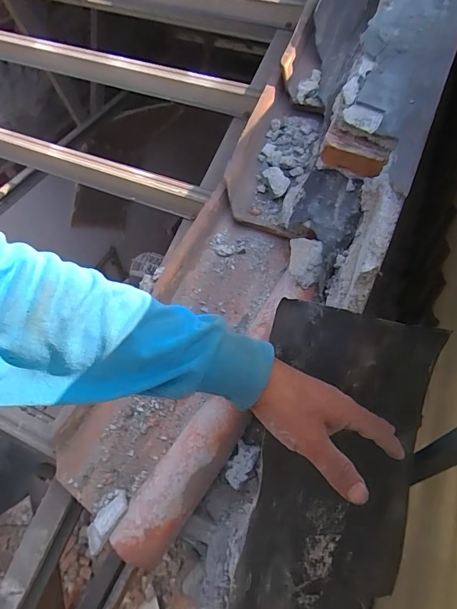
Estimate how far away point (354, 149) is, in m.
0.471
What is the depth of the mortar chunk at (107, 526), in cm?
48.3
